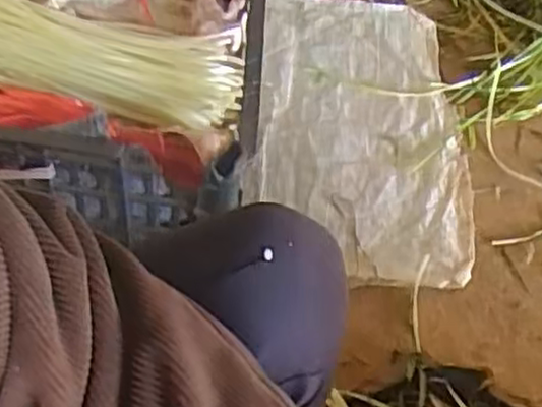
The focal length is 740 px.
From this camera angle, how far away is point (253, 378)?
34.2cm

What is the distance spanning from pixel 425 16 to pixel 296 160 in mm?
336

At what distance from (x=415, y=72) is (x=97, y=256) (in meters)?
0.824

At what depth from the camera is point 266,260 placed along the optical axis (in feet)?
1.273

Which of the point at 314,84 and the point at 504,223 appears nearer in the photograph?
the point at 504,223

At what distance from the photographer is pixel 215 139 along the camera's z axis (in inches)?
26.66

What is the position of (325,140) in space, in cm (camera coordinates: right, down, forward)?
(7.5, -8.5, 99.9)

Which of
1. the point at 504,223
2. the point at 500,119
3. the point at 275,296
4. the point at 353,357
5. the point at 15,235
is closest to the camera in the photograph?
the point at 15,235

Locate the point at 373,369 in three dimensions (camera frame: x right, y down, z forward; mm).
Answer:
(111, 179, 812)

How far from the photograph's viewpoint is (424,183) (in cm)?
95.8

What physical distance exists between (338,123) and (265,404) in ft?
2.336

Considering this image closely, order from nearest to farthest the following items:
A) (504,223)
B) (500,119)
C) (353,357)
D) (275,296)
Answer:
(275,296) → (353,357) → (504,223) → (500,119)

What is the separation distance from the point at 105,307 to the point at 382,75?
0.818 metres

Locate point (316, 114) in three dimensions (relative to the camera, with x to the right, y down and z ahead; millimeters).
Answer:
(63, -123, 1012)

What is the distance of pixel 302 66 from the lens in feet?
3.523

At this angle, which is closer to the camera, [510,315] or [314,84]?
[510,315]

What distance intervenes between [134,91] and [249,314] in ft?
1.178

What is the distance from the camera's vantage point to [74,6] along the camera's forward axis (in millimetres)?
744

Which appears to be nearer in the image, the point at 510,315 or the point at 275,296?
the point at 275,296

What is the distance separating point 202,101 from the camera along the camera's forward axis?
0.688m

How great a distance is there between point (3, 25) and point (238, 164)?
0.284 meters

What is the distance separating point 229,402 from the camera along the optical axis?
325 mm

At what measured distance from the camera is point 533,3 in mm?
1141
